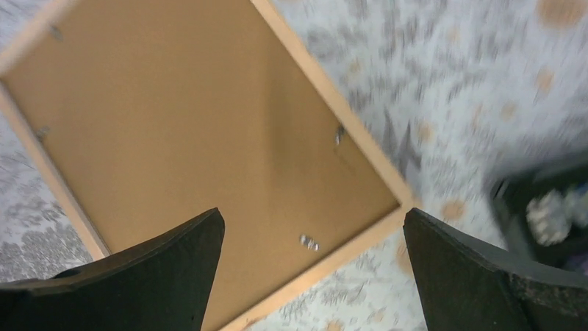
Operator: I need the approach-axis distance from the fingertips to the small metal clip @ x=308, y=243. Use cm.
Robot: ~8.2 centimetres
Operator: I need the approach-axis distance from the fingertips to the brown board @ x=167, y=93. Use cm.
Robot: ~22.6 centimetres
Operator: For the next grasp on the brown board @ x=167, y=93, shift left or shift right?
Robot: left
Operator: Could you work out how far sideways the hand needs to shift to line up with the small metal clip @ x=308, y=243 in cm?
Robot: left by 0.6 centimetres
